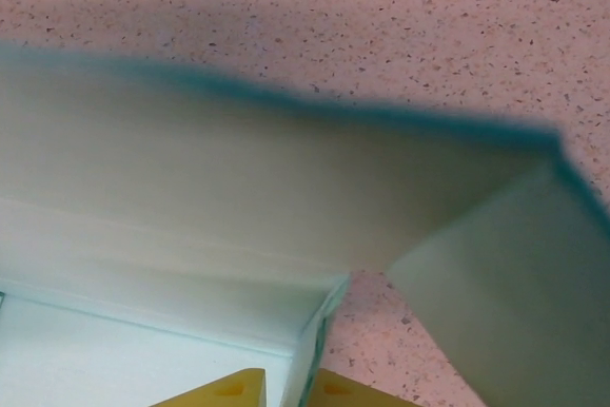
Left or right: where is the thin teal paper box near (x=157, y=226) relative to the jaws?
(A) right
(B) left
(B)
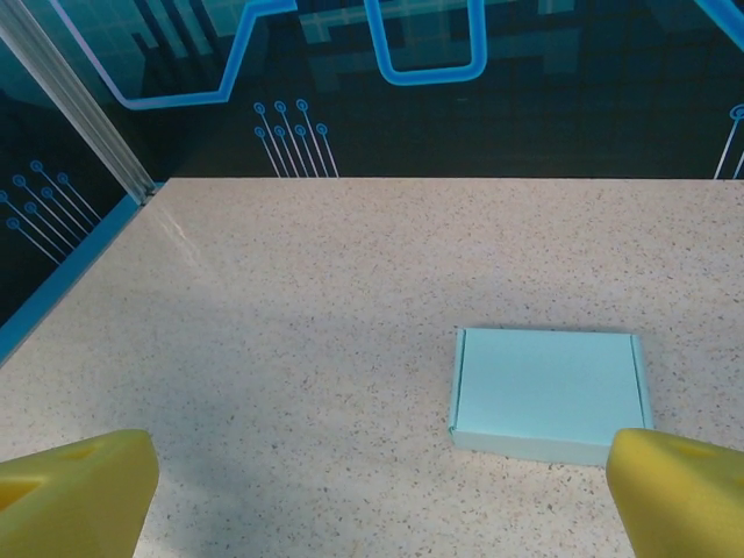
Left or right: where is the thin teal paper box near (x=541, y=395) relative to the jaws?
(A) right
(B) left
(A)
